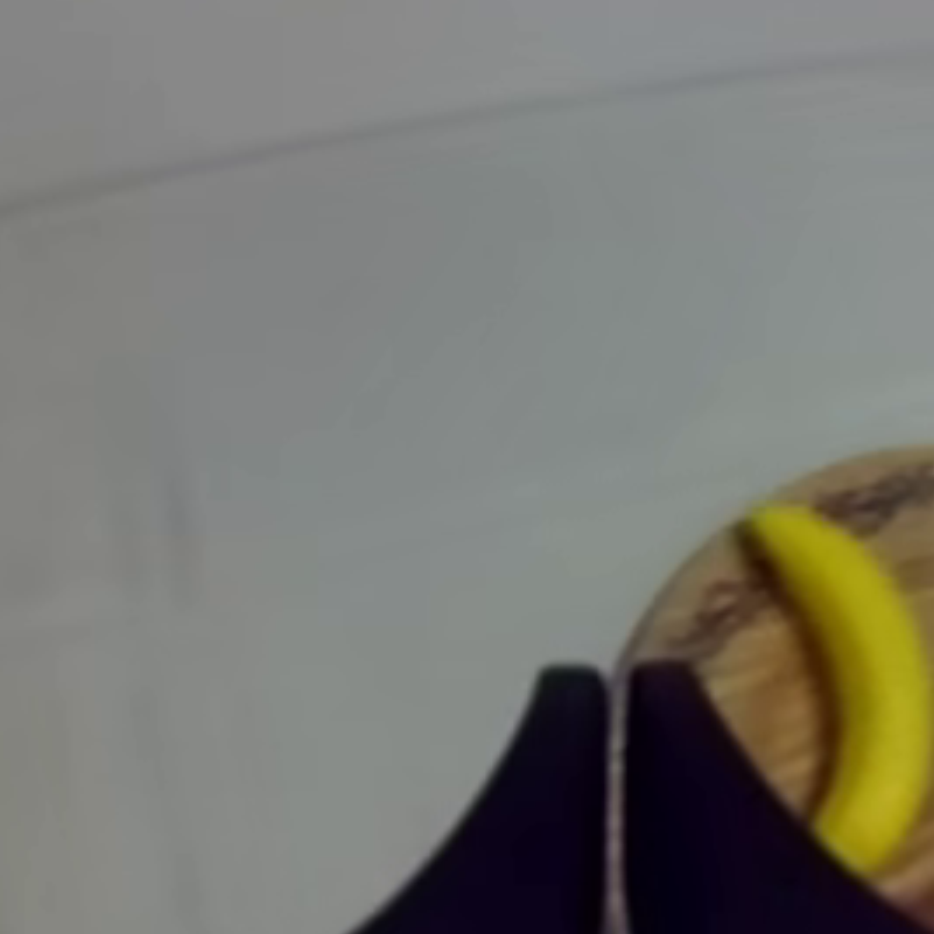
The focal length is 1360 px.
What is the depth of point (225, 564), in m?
0.524
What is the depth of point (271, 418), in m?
0.560
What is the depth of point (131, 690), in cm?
49.2
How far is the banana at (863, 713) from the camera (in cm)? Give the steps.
True size ≈ 13.4 cm
Edges: (819, 514), (895, 852)
Size in the image = √((895 − 819)² + (852 − 514)²) = 346 px
Distance = focal length × true size / size in the image = 1360 × 13.4 / 346 = 52.7 cm
